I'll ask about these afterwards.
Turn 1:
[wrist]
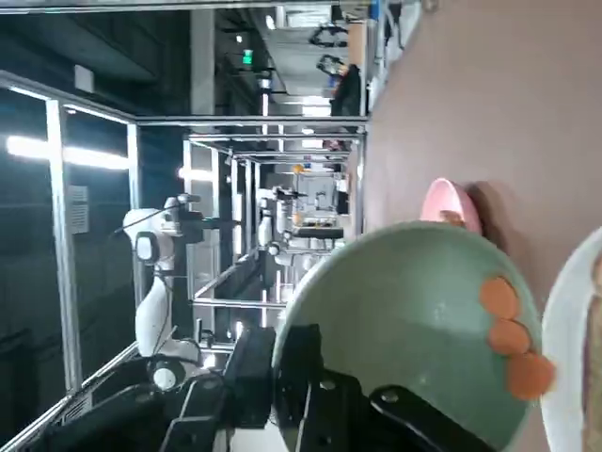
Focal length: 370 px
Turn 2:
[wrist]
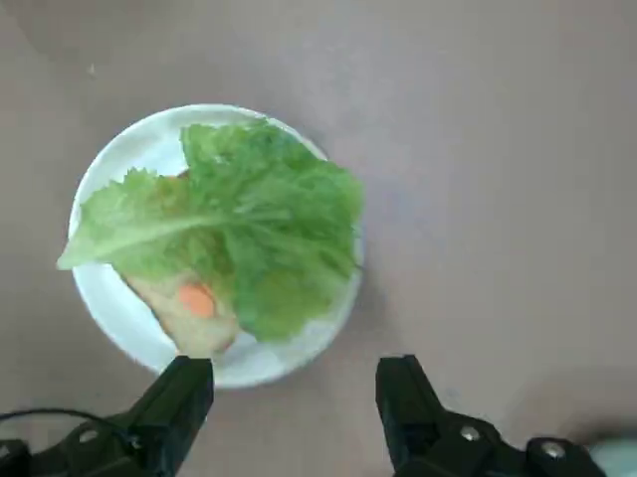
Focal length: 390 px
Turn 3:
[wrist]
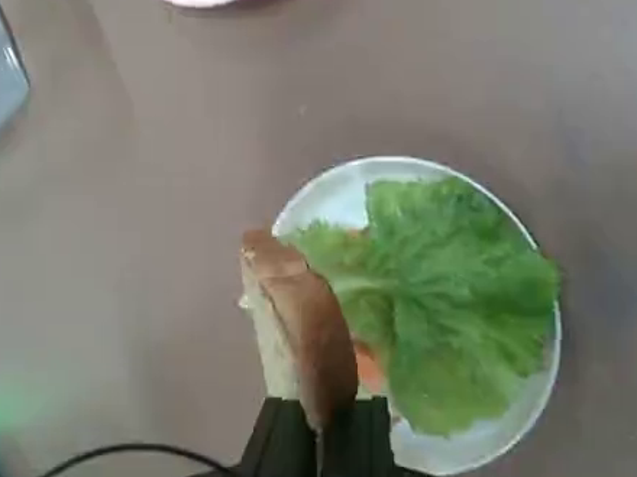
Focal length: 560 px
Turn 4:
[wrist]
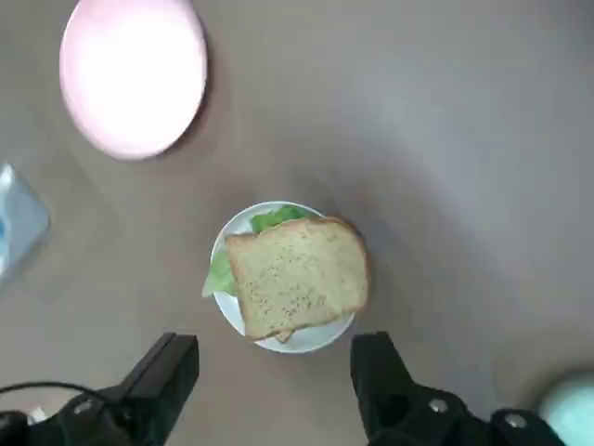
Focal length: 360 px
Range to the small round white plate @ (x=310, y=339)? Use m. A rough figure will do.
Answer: 0.4 m.
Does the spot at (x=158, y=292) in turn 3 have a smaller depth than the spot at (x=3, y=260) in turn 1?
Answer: Yes.
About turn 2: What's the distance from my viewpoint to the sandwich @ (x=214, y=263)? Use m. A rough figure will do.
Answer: 0.2 m.
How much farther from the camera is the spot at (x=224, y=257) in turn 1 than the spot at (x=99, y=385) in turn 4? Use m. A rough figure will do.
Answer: 3.9 m.
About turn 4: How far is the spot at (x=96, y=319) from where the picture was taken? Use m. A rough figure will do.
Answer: 0.5 m.
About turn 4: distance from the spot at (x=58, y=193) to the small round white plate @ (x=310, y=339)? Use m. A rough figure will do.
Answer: 0.4 m.
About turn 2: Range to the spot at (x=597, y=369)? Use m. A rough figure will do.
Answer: 0.3 m.
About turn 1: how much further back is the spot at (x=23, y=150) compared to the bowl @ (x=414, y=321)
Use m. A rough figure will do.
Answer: 2.3 m.
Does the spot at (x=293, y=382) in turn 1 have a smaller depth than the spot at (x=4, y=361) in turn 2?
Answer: Yes.
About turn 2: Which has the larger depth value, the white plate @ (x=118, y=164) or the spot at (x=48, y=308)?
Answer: The spot at (x=48, y=308).
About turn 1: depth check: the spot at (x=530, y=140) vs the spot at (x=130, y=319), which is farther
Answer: The spot at (x=130, y=319).
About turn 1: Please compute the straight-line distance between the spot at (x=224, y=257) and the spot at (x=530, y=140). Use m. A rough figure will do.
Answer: 4.4 m.
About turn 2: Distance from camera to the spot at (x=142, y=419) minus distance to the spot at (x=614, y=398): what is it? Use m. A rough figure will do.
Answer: -0.2 m.
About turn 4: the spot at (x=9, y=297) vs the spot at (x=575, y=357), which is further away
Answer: The spot at (x=9, y=297).
